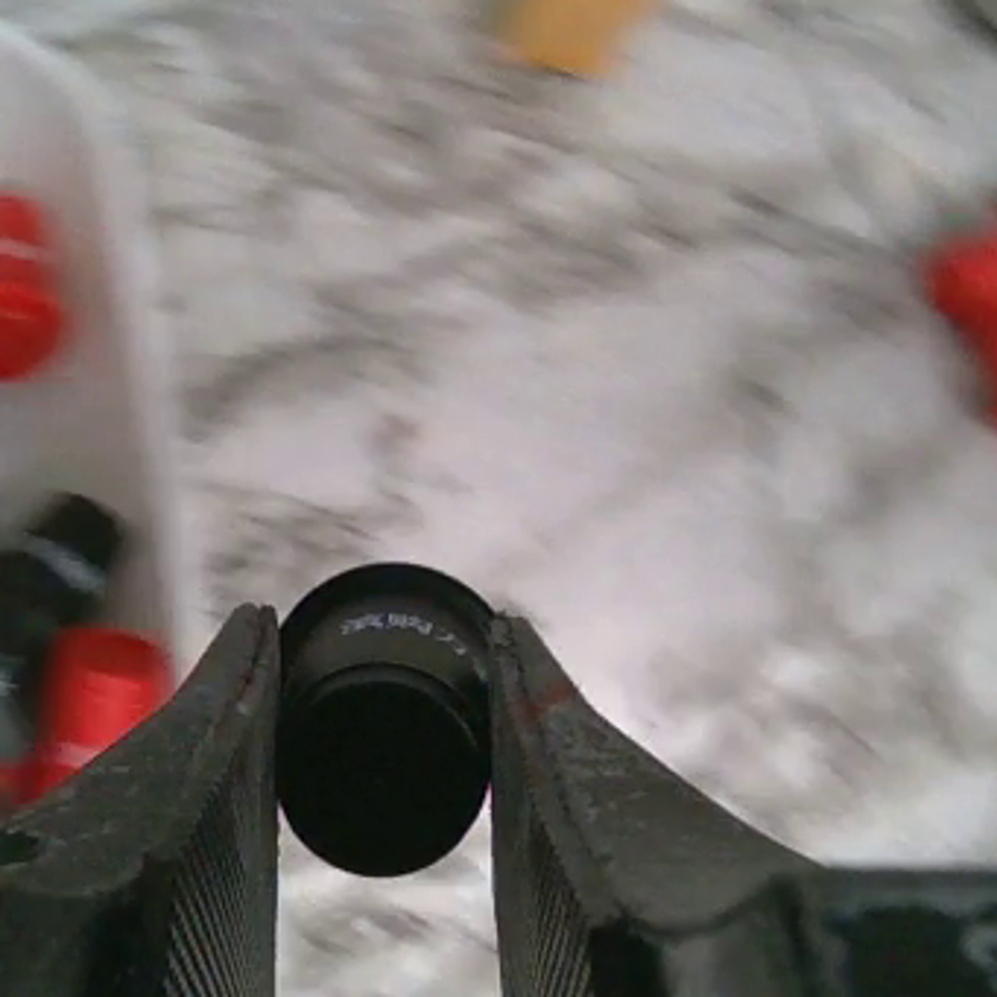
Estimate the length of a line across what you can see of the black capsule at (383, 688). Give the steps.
Real span ≈ 3.9 cm
Opposite edges: (383, 565), (383, 875)
Span in pixels = 875 - 565 = 310 px
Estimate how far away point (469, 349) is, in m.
0.359
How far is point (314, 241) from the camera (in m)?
0.357
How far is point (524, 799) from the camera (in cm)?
8.9
